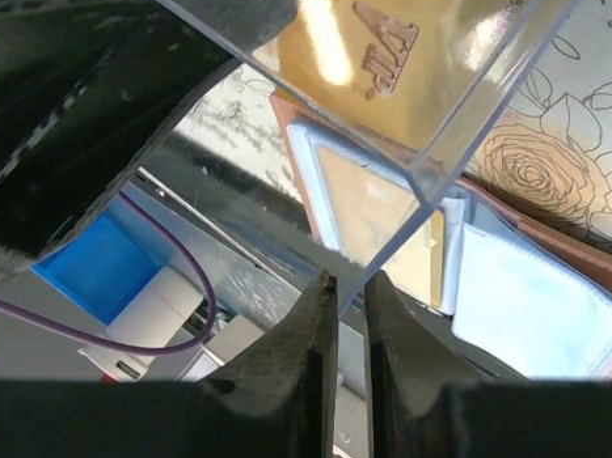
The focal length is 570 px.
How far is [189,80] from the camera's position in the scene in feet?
0.409

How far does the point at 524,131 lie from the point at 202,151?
0.726 ft

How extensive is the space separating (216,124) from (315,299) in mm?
185

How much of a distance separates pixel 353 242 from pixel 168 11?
0.531 feet

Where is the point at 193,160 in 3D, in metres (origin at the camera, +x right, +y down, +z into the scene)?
(-0.069, -0.043, 0.356)

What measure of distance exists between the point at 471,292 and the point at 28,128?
15.4cm

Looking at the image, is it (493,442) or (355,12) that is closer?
(493,442)

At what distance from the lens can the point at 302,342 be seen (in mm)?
93

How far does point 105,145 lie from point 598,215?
12.7cm

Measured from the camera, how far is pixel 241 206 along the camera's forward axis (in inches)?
14.32

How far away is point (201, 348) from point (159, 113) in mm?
634

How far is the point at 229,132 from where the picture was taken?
279mm

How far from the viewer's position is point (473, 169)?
17.1cm

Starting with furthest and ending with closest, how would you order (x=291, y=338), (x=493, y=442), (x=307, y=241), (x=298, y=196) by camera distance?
(x=307, y=241)
(x=298, y=196)
(x=291, y=338)
(x=493, y=442)

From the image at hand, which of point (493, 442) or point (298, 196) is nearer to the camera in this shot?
point (493, 442)

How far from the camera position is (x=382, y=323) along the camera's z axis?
0.100m

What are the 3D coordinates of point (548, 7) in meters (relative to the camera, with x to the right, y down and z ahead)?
(0.048, -0.044, 0.106)

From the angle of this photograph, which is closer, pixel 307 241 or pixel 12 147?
pixel 12 147

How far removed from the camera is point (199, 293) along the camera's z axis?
0.839 meters

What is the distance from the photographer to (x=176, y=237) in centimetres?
59.3

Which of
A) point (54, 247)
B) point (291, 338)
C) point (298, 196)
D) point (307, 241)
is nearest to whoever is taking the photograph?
point (291, 338)

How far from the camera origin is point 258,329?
0.715 metres

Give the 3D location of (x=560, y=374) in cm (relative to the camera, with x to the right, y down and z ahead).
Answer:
(9.2, 5.3, 19.9)
